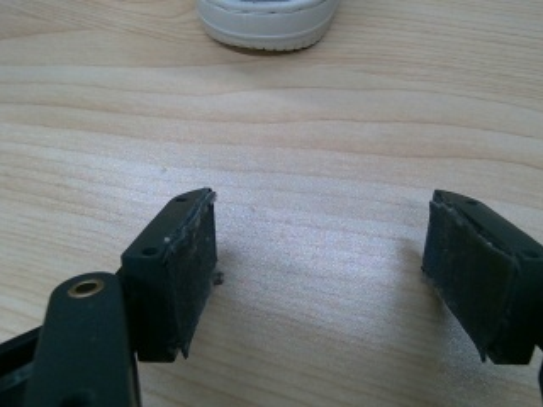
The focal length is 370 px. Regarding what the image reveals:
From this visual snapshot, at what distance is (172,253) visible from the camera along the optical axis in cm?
6.2

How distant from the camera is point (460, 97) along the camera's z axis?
13.5cm

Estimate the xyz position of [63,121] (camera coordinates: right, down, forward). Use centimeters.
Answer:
(-7.5, -3.0, 13.6)

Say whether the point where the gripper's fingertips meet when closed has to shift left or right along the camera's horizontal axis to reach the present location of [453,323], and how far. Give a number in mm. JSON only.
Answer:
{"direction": "right", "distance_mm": 34}

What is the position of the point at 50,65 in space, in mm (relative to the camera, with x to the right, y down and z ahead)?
(-88, -55, 151)

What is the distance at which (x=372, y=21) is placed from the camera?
15.8cm

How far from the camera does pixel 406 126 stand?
12.9 centimetres

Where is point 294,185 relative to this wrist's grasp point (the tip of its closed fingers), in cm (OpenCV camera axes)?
(-0.7, -1.2, 0.8)

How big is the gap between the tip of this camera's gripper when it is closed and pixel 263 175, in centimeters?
2.5

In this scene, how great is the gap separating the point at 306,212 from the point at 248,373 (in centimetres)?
4.8

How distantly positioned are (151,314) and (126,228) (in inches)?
2.24

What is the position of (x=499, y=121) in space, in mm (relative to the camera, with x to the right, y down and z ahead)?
(83, -30, 129)

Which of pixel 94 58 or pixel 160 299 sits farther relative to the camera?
pixel 94 58

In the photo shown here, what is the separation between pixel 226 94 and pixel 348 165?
0.178ft

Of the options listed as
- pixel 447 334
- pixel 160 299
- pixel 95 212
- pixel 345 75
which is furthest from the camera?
pixel 345 75

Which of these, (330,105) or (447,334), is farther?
(330,105)

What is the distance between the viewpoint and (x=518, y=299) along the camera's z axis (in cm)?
6.1

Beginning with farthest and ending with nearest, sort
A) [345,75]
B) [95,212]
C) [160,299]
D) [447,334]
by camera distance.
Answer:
[345,75], [95,212], [447,334], [160,299]

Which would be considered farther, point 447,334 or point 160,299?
point 447,334

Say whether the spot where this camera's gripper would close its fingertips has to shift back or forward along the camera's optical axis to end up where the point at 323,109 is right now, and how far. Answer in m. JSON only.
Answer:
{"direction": "forward", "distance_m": 0.023}

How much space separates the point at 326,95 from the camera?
0.452 ft

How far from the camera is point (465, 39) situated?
151 mm

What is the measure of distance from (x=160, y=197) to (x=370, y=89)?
8.6 centimetres

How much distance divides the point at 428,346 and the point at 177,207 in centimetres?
7.3

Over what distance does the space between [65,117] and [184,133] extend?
0.045 metres

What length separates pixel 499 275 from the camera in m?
0.063

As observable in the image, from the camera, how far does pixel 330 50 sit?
150 mm
